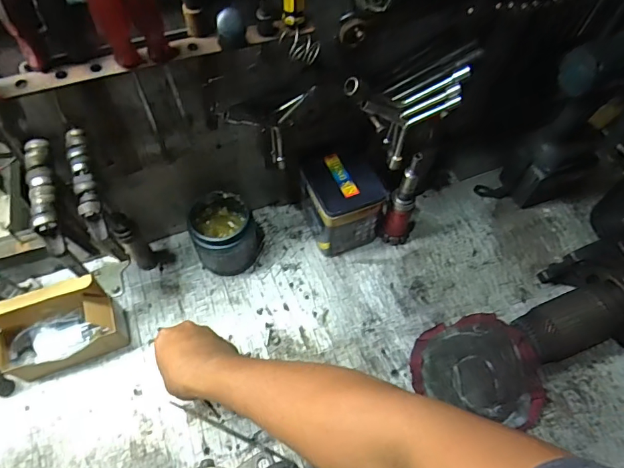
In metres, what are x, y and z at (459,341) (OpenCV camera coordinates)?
(0.206, 0.150, 0.617)

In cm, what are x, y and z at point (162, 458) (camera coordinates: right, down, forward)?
(-18.6, 27.9, 55.6)

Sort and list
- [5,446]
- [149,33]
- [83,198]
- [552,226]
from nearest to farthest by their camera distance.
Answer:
1. [149,33]
2. [83,198]
3. [5,446]
4. [552,226]

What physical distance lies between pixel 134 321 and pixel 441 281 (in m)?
0.461

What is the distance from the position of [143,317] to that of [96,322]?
0.285 feet

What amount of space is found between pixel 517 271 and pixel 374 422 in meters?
0.459

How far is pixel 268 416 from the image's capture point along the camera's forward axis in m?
0.413

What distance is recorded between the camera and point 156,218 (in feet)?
2.184

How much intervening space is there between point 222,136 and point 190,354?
0.894 feet

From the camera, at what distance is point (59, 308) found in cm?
58.5

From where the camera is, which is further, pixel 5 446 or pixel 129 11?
pixel 5 446

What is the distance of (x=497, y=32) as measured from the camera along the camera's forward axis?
0.563 meters

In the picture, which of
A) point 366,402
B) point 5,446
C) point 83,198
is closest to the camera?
point 366,402

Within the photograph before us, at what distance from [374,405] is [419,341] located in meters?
0.304

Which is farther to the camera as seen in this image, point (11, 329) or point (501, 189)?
point (501, 189)

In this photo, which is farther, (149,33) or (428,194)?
(428,194)

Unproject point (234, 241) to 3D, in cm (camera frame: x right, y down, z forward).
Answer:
(-10.9, 1.0, 62.9)

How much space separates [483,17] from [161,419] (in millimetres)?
640

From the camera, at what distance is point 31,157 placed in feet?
1.526

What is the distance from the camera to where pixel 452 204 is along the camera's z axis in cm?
75.8

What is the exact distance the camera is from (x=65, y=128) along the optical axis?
1.580ft

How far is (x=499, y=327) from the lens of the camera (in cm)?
59.7

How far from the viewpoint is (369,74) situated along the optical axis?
0.545 meters
